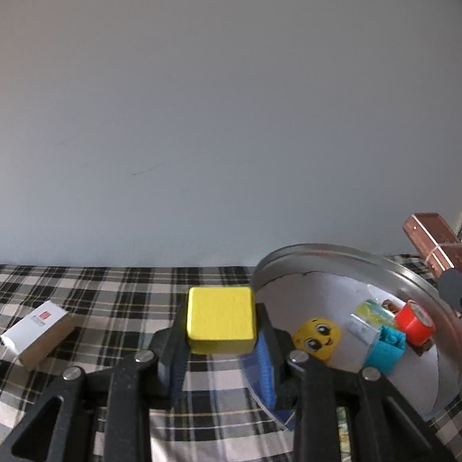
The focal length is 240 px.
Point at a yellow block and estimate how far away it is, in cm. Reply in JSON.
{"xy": [220, 314], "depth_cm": 9.8}
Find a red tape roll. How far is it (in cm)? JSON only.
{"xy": [414, 321], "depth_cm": 18.9}
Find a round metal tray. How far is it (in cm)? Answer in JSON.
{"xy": [304, 282], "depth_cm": 32.2}
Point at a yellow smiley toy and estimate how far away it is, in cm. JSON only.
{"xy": [317, 337], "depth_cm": 20.0}
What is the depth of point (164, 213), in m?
0.328
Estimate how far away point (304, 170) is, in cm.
33.0
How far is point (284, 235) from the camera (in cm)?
37.3
